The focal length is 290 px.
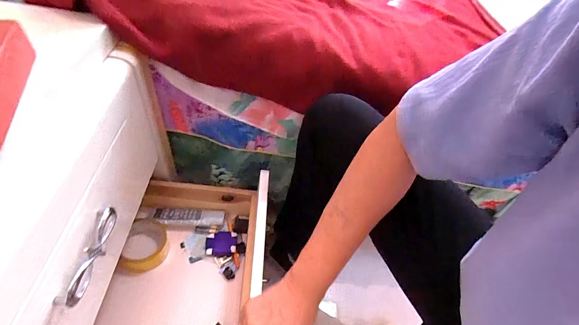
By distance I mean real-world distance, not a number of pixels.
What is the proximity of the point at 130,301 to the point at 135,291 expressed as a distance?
0.057 feet

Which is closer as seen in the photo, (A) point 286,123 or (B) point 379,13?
(A) point 286,123

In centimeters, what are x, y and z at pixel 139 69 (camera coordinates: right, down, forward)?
(-20.9, -13.0, 39.7)

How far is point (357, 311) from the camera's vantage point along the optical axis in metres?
0.684

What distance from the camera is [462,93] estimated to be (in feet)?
0.762

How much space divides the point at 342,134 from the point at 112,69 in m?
0.346

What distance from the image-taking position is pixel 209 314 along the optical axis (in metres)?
0.520

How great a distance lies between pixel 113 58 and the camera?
0.377m

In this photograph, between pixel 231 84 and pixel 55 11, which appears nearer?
pixel 55 11

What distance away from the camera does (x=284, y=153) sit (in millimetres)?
574

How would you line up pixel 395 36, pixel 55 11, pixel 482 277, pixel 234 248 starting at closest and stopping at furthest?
pixel 482 277 < pixel 55 11 < pixel 395 36 < pixel 234 248

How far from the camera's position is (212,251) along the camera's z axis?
1.876ft

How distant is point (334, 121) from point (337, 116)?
0.037 ft

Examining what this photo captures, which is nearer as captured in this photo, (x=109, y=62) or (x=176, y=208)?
(x=109, y=62)

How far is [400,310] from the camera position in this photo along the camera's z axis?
673 mm

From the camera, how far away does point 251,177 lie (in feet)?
2.275

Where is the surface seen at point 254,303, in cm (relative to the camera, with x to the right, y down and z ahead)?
(-4.2, 16.8, 34.0)

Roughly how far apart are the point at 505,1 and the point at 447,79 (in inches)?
39.51

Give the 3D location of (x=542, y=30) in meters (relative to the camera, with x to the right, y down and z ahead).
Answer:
(0.169, -0.088, 0.190)

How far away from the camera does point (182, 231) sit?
0.594 m

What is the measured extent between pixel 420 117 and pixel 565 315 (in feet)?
0.560

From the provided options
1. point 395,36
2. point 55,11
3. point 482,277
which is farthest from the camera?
point 395,36
